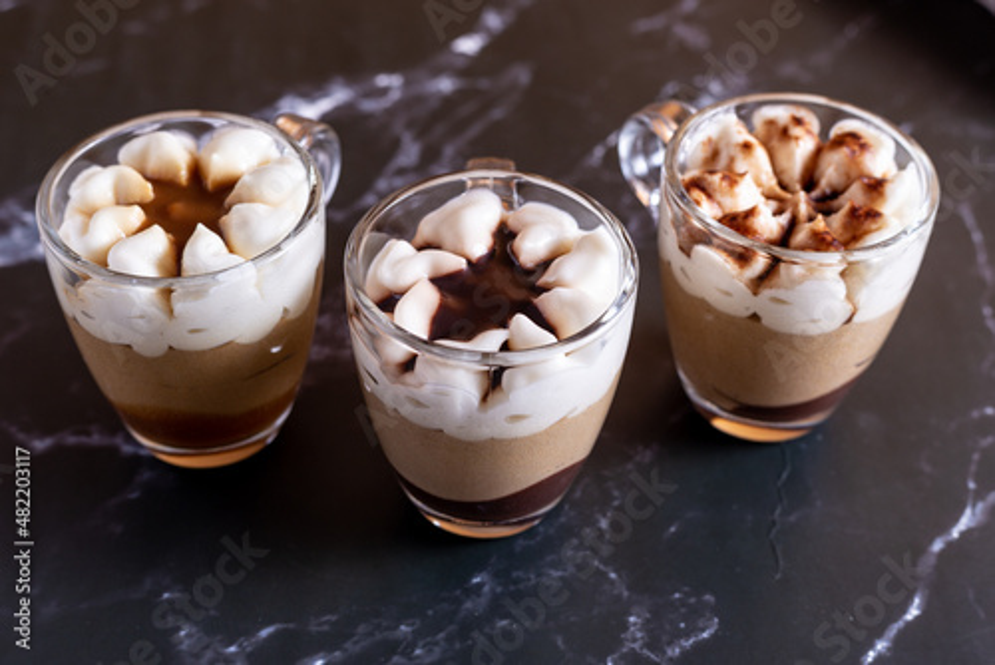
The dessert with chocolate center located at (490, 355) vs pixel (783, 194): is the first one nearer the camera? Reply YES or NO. YES.
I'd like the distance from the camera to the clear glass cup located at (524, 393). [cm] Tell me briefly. Close to 43.8 centimeters.
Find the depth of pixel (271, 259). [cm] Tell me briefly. Looks like 46.1 centimeters.
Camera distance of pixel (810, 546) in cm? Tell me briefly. Looks like 49.3 centimeters.
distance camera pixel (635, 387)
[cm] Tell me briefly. About 53.4 centimeters.
